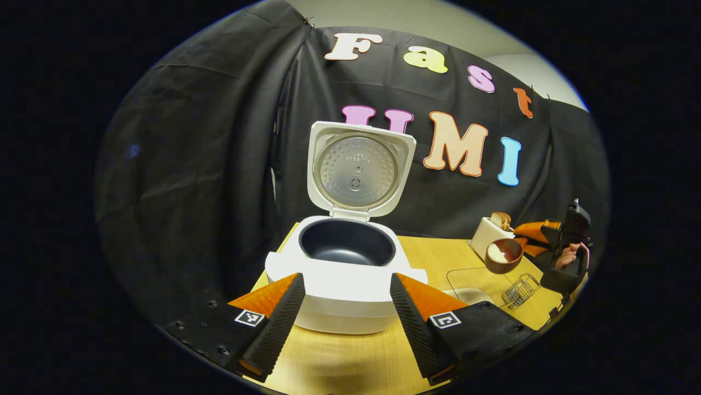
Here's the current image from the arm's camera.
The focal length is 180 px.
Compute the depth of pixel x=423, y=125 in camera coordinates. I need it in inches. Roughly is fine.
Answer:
25 inches
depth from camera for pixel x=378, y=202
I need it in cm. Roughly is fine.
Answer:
43 centimeters
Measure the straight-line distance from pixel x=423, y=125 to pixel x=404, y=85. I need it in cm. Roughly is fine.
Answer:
23 centimeters
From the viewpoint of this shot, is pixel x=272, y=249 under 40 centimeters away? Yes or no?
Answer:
no
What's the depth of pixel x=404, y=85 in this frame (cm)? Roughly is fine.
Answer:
59 centimeters
